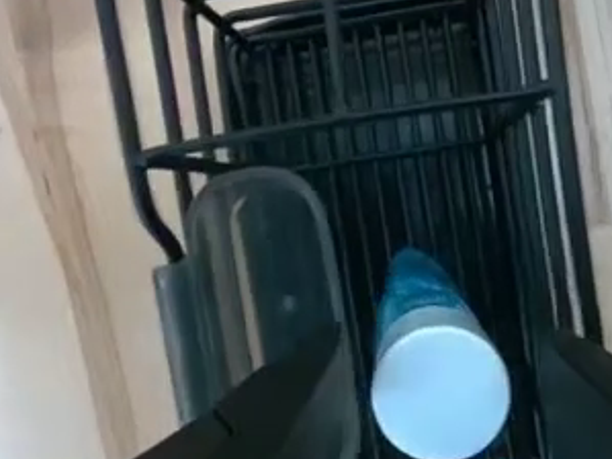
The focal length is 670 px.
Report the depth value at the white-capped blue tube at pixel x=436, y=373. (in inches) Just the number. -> 5.0
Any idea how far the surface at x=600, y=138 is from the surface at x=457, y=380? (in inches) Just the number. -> 5.9
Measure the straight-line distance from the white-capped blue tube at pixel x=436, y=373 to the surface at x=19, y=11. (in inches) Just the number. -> 8.7
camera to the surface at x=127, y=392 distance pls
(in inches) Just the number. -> 10.2
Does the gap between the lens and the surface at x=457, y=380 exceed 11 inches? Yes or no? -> No.
